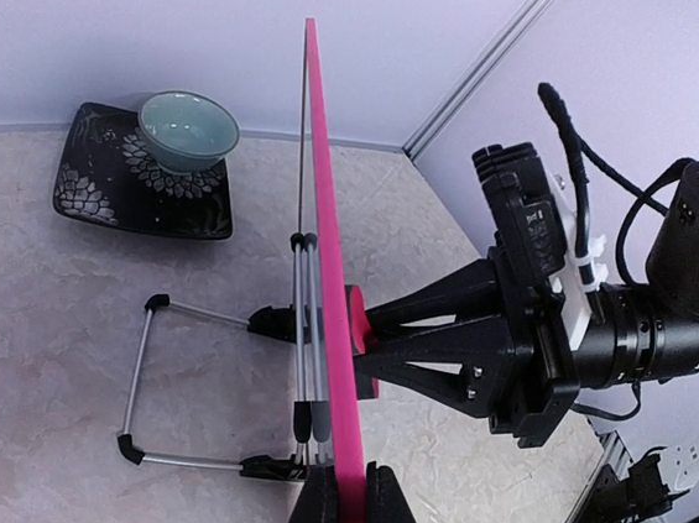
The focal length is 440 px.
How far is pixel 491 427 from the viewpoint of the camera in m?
0.212

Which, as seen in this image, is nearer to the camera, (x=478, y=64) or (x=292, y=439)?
(x=292, y=439)

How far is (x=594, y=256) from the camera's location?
0.479ft

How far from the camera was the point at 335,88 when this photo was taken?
68.0cm

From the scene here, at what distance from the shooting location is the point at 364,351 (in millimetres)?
207

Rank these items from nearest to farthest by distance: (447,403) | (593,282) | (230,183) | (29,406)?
(593,282) → (447,403) → (29,406) → (230,183)

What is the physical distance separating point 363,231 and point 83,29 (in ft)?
1.499

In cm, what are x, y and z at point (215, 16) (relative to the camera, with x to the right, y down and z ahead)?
(-16.2, -29.9, 45.9)

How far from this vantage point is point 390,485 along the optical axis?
0.081 meters

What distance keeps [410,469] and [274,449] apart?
0.150 metres

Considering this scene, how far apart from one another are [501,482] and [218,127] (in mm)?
547

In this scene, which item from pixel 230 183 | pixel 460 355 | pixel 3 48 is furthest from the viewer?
pixel 230 183

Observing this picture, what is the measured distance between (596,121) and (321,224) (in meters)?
0.739

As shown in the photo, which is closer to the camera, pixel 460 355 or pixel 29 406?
pixel 460 355

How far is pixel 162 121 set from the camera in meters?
0.460

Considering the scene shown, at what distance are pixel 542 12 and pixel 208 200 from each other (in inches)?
28.22

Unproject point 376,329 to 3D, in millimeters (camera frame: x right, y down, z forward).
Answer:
(14, 36, 227)

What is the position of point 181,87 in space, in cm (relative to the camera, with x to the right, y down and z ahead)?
(-22.1, -23.1, 51.8)

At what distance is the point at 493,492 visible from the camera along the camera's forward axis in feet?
1.469

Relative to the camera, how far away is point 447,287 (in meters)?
0.217

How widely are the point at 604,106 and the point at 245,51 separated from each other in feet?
1.981

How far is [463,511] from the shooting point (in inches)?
16.12

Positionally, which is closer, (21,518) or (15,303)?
(21,518)
